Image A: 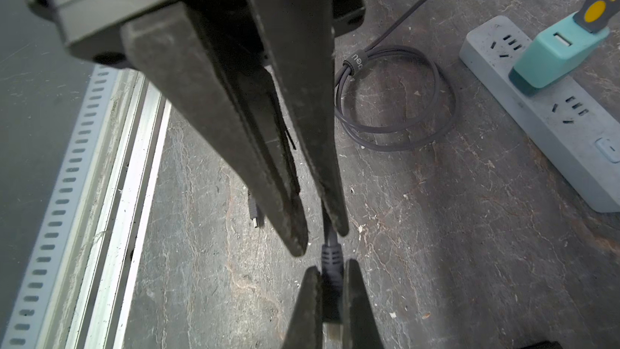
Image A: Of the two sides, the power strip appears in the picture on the right.
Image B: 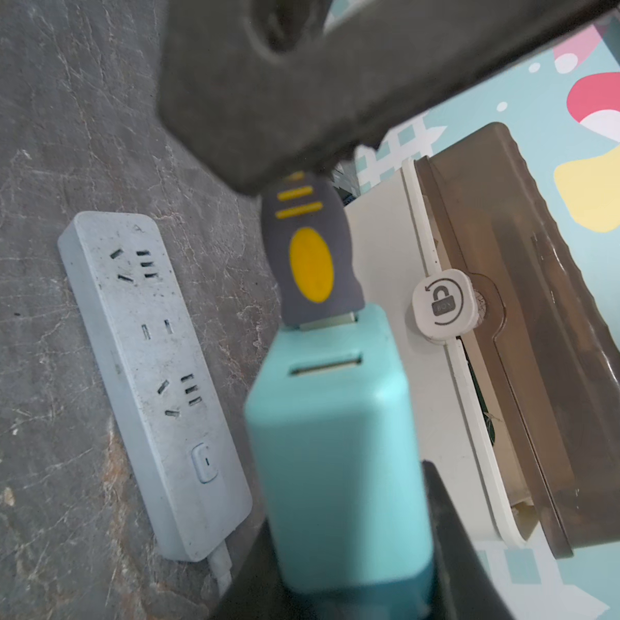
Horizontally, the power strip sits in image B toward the left.
